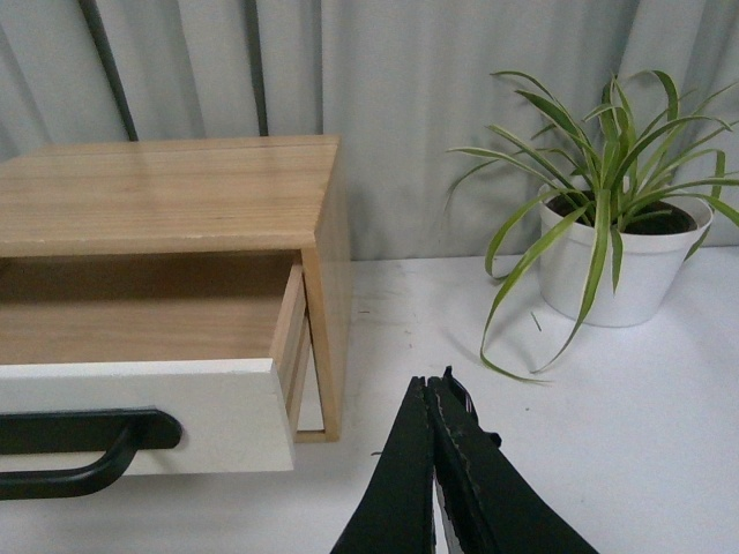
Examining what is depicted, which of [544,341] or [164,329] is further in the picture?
[544,341]

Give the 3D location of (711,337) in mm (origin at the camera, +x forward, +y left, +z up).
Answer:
(525, -394, -64)

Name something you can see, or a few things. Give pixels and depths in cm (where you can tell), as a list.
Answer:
- drawer (219, 416): 22.8 cm
- white pot (624, 266)

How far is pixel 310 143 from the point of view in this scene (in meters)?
0.505

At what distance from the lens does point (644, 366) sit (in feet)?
1.607

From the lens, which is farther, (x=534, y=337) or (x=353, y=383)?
(x=534, y=337)

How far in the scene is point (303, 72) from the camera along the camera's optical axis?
538mm

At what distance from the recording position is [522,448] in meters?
0.408

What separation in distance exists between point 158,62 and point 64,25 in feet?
0.334

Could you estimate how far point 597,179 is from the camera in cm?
48.1

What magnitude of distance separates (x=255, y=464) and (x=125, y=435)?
0.221ft

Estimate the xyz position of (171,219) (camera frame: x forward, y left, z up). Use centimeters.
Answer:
(33.1, 14.4, 4.5)

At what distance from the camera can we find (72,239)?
30.7cm

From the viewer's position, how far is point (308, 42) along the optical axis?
52.0 cm

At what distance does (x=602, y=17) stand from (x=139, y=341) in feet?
1.920

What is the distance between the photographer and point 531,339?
53.3cm

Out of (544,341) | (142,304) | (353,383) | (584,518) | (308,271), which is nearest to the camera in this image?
(308,271)

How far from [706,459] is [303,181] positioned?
42.1 centimetres
